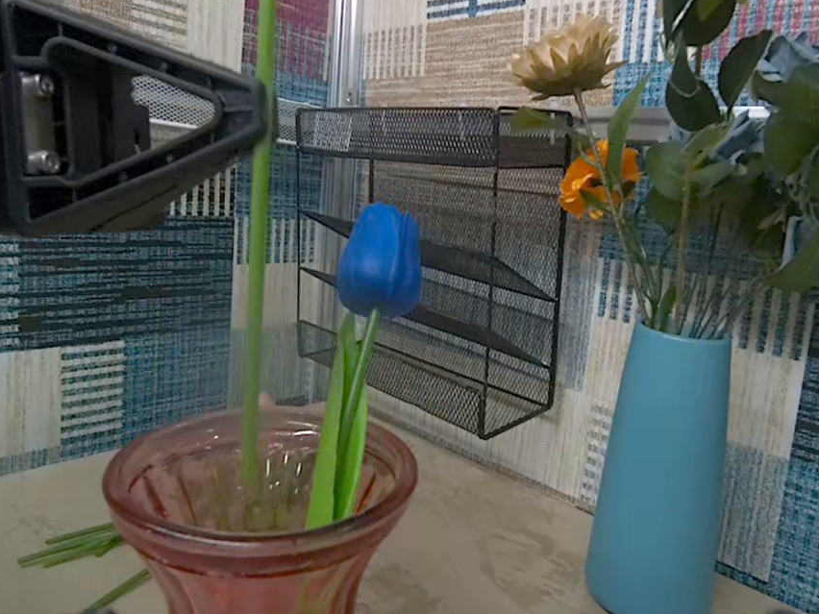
- Would a gripper nudging the blue vase straight to the image's vertical midline push it left or right?
- left
- Would the blue vase be cut away before the middle if you cropped the photo bit by bit from its left side?
- no
